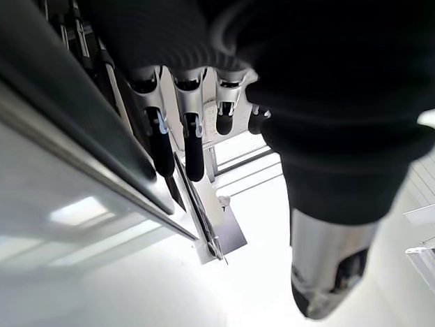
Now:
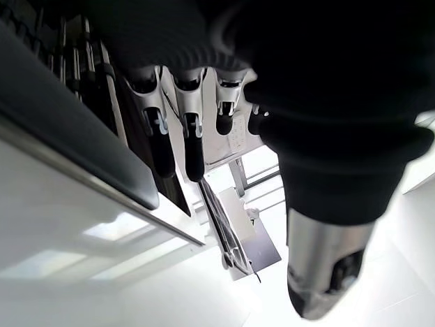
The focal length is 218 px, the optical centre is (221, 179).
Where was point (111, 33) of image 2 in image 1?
on the gripper
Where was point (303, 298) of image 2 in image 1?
on the gripper
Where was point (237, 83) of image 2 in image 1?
on the gripper
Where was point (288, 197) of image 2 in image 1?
on the gripper
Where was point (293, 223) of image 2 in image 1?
on the gripper
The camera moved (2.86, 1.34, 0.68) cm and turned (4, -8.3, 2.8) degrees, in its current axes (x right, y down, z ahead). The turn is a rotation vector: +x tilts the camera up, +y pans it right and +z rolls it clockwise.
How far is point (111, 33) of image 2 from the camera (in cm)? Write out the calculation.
In image 1: it moves with the camera, so can't triangulate
Depth by eye ≈ 6.8 cm
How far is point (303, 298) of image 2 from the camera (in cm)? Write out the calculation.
In image 1: it moves with the camera, so can't triangulate
Depth by eye ≈ 7.6 cm
